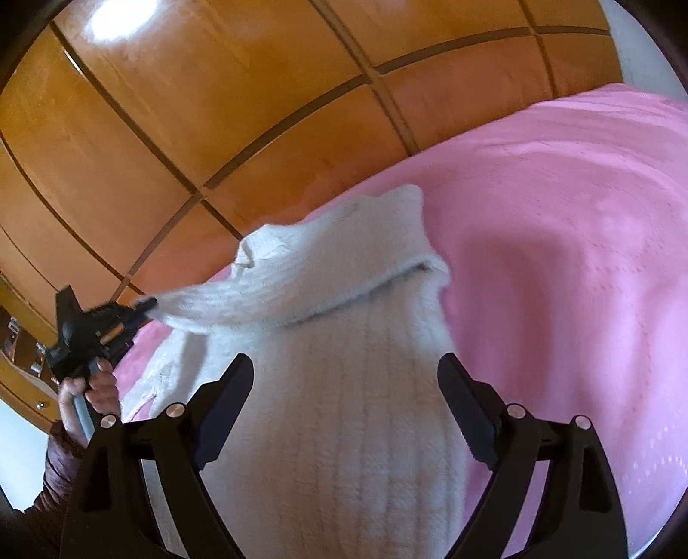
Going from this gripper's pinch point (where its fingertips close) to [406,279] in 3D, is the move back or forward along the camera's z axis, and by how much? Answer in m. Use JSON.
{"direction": "forward", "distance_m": 0.093}

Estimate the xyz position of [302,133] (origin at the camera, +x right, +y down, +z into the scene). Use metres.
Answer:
(-0.068, -0.254, 0.384)

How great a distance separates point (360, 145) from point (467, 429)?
44.3 cm

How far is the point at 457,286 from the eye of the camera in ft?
0.708

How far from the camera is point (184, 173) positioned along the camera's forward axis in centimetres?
39.8

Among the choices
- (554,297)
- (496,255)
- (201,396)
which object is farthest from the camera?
(496,255)

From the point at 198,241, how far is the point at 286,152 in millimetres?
275

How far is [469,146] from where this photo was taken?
349 mm

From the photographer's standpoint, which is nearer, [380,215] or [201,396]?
[201,396]

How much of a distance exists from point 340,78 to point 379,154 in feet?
0.501

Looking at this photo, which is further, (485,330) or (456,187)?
(456,187)

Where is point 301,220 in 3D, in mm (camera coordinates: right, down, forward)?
(-81, -130, 500)

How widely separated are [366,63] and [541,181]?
30.6 cm

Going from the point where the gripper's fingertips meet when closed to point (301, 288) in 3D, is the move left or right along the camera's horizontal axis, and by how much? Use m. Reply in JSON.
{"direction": "left", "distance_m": 0.048}

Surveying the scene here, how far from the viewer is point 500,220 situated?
0.233 meters

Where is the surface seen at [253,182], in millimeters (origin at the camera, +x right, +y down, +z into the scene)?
(-163, -189, 437)

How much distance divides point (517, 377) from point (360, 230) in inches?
8.71

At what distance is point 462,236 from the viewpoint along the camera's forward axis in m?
0.250

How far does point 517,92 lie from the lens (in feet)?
1.051

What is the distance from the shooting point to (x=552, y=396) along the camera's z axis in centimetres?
12.0

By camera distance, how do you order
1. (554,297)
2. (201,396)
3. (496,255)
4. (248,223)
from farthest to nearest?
(248,223) → (496,255) → (554,297) → (201,396)

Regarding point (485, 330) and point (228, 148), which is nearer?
point (485, 330)

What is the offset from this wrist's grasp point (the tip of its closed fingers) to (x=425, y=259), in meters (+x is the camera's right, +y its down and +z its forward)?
(0.067, -0.059, 0.085)

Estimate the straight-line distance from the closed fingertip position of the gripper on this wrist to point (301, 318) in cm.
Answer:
14.2

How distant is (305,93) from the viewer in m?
0.333

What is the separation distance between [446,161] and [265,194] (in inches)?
12.58

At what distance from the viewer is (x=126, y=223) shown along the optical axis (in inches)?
17.39
